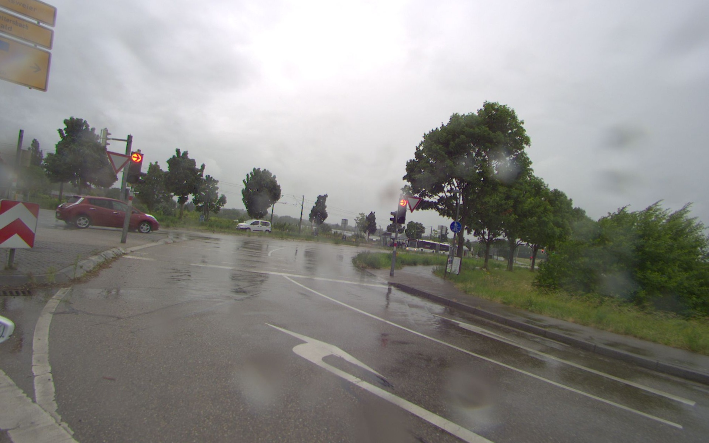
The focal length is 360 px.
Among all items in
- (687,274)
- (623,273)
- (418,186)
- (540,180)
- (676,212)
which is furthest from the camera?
(540,180)

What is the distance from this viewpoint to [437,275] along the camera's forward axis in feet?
67.6

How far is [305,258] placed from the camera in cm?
1975

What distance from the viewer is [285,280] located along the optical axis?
10.9m

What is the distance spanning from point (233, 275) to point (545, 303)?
380 inches

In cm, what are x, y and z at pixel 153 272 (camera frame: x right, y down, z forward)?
(-490, 96, 883)

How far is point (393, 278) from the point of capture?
15931 millimetres

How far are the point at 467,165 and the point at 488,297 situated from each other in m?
10.5

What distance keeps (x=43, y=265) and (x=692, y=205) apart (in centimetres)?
2521

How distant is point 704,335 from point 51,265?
13.4m

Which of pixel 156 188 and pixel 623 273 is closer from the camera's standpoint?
pixel 623 273

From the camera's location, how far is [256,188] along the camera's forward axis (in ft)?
173

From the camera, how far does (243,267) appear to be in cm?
1223

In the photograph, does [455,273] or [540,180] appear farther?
[540,180]

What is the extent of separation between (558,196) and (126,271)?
1718 inches

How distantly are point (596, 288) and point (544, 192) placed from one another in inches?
802

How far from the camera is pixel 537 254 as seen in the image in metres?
42.9

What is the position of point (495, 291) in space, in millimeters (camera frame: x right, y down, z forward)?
(5224, 2165, 13690)

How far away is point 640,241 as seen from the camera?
1605 cm

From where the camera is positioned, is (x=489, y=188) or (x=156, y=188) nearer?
(x=489, y=188)

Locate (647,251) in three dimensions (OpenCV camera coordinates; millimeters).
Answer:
(12529, 822, 15695)

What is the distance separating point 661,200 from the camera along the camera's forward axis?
58.4ft

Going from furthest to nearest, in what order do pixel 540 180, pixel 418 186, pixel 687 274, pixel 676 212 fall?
pixel 540 180
pixel 418 186
pixel 676 212
pixel 687 274
